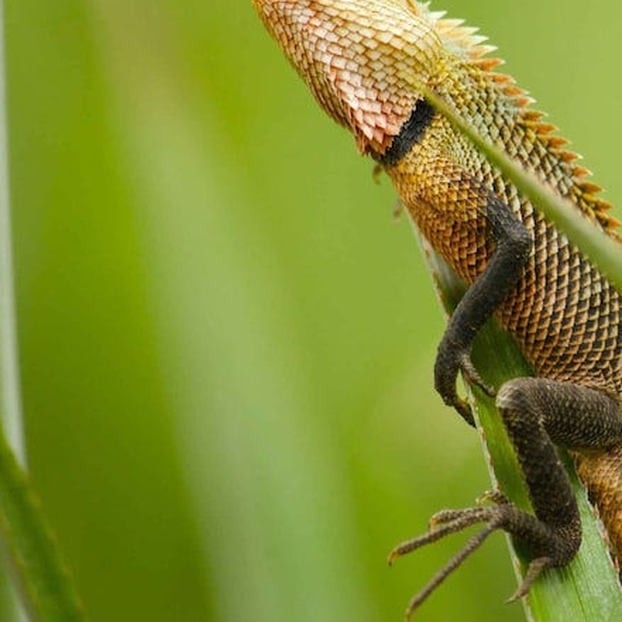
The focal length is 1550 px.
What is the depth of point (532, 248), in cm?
25.3
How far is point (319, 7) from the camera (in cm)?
25.0
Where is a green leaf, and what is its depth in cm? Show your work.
Pixel: (594, 556)
Edge pixels: (419, 237), (594, 621)
Span in pixels = √((594 - 419)² + (621 - 237)²) = 422 px
Real span ≈ 5.6 cm
Distance = focal length × real span / span in pixels = 1550 × 5.6 / 422 = 20.6 cm
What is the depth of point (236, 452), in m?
0.233
